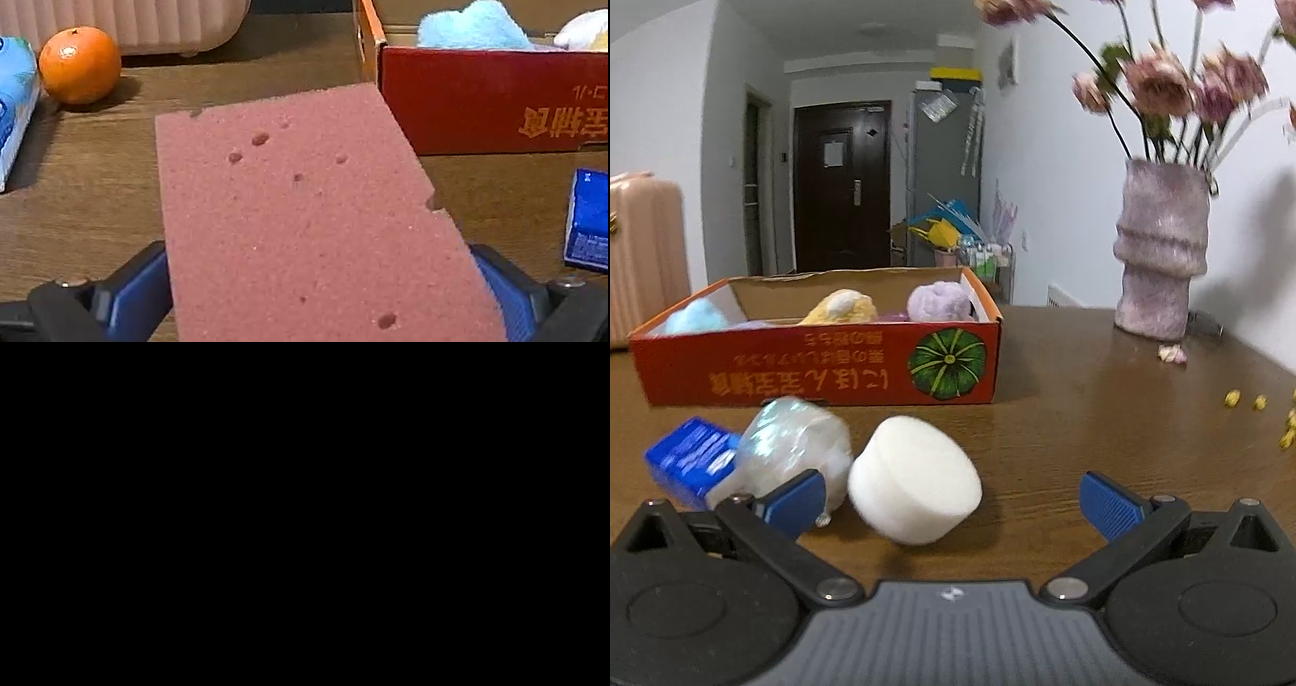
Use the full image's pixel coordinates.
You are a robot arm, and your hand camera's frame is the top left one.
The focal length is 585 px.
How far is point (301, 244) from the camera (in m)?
0.129
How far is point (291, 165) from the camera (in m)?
0.146
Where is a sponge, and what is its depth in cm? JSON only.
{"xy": [318, 244], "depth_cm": 12.9}
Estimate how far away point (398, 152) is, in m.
0.150
